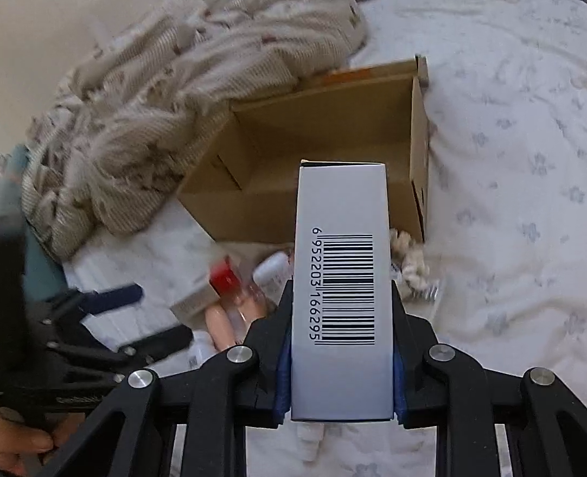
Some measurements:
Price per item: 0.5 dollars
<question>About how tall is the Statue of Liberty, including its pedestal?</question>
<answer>It is about 93 metres tall from the ground to the torch.</answer>
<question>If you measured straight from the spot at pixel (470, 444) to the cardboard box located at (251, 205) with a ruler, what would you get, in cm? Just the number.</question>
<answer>32.7</answer>
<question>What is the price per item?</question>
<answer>0.5 dollars</answer>
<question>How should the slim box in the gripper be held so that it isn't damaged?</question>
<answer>Grip it gently by its sides so that it doesn't get crushed.</answer>
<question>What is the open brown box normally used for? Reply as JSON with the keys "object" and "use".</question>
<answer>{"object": "open brown box", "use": "storing or carrying things"}</answer>
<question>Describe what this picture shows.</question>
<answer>A black gripper holds a slim pale box with a barcode above a flowered sheet, with an open brown box, some small items and a rumpled blanket behind it.</answer>
